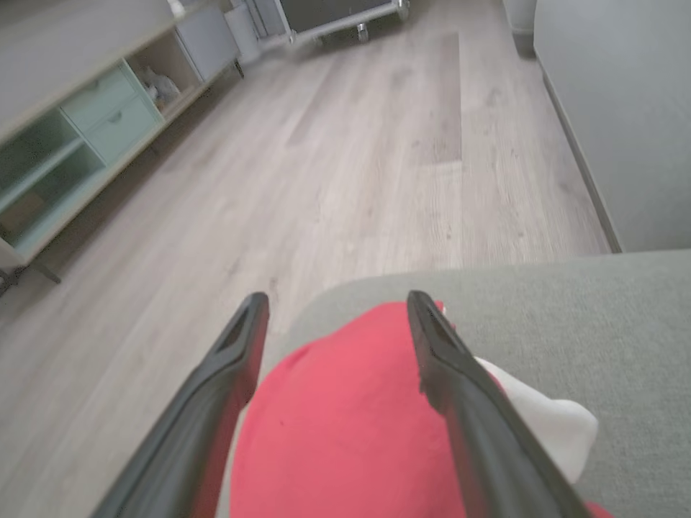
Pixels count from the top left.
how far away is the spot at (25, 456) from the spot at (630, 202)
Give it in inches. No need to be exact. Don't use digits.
fifty-five inches
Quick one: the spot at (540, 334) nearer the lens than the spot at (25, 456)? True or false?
true
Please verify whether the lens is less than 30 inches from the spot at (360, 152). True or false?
false
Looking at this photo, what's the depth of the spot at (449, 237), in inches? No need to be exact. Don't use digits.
thirty-six inches
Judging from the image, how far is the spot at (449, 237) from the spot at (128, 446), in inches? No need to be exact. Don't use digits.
thirty-five inches
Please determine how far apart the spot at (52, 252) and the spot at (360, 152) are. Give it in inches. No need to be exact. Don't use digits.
fifty-eight inches
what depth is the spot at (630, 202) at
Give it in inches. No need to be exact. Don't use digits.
twenty-three inches
